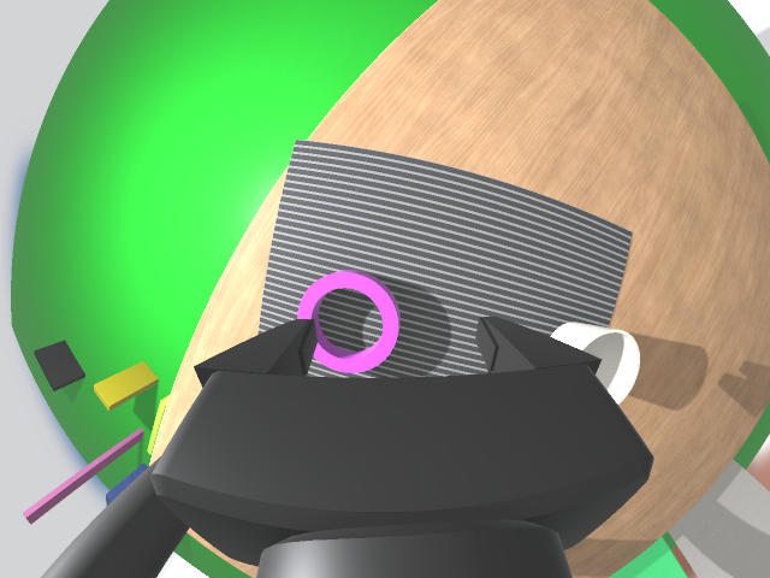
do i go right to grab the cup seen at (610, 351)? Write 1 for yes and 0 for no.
1
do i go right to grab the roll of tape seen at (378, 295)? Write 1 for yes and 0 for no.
0
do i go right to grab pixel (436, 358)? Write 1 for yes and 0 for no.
1
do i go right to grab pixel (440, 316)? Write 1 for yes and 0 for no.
1
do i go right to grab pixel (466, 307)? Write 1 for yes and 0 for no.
1
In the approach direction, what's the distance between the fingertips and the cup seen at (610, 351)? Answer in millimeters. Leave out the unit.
87
